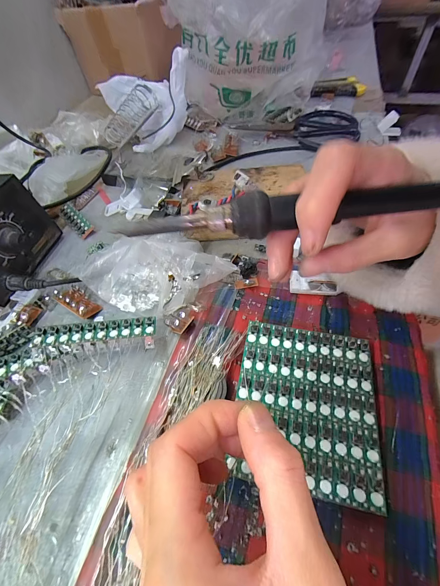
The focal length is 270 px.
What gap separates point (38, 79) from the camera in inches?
21.27

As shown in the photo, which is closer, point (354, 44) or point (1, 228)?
point (1, 228)

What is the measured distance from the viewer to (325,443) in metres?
0.176

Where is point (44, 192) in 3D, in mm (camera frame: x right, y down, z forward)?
(-237, -136, 366)

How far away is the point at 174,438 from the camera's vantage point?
102mm

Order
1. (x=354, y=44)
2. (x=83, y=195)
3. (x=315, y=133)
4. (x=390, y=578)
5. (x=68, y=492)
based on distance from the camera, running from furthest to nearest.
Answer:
(x=354, y=44), (x=315, y=133), (x=83, y=195), (x=68, y=492), (x=390, y=578)

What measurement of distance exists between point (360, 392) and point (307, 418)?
4.4cm

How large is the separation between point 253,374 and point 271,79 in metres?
0.418

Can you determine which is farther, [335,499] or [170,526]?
[335,499]

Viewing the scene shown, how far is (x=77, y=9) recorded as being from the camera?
0.476 meters

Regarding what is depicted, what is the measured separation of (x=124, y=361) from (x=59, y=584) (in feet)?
0.441

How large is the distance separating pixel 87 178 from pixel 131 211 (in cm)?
9.8

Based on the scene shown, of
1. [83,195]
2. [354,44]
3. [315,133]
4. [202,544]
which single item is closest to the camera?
[202,544]

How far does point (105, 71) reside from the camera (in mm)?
573

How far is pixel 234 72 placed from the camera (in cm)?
38.1

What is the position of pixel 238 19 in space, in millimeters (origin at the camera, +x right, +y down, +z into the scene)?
(23, -341, 337)

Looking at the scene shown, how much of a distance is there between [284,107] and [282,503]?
55.0cm

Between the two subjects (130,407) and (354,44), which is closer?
(130,407)

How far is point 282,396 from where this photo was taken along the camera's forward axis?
194 millimetres

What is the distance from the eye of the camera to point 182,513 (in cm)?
8.6

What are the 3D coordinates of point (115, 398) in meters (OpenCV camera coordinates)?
(-0.084, 0.085, 0.218)

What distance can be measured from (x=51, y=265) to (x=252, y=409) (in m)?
0.297

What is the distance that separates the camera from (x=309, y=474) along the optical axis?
6.57 inches
